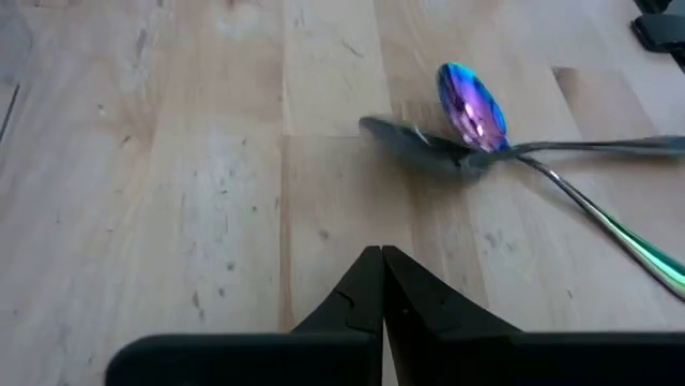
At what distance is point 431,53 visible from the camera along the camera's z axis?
17.3 cm

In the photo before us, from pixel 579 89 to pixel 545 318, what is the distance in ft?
0.414

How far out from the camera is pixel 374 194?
0.130 metres

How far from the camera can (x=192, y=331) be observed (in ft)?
0.328

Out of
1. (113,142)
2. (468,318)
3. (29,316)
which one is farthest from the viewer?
(113,142)

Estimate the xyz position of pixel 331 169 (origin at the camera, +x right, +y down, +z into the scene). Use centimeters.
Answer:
(-0.5, -1.0, 13.2)

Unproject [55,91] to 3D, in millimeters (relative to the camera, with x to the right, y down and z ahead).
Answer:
(-110, -40, 130)

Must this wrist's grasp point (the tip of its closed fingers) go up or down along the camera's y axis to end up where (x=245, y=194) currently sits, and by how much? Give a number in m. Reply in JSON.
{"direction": "up", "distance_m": 0.020}

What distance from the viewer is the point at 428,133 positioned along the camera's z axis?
0.477ft

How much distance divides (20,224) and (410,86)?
0.153m

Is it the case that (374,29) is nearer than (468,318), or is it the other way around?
(468,318)

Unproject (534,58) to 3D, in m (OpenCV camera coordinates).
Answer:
(0.102, -0.074, 0.184)

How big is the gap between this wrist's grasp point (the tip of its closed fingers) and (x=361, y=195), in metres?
0.028

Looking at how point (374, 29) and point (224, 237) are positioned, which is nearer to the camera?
point (224, 237)

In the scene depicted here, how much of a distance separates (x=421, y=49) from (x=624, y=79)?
0.117 meters

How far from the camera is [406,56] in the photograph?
0.553 ft

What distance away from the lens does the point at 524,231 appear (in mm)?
133

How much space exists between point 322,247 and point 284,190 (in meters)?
0.025

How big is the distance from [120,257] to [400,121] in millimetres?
114

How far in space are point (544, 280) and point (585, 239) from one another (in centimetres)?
2.9

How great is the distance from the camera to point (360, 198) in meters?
0.129

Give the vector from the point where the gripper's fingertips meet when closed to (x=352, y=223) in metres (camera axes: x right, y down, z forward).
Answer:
(-0.007, -0.009, 0.014)

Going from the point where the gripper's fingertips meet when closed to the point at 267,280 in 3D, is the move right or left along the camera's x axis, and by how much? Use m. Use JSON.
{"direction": "left", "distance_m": 0.035}

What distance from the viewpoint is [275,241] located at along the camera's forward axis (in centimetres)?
11.6

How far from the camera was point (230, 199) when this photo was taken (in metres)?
0.120

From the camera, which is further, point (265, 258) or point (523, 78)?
point (523, 78)

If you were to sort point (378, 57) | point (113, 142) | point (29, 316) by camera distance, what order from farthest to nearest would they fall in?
point (378, 57)
point (113, 142)
point (29, 316)
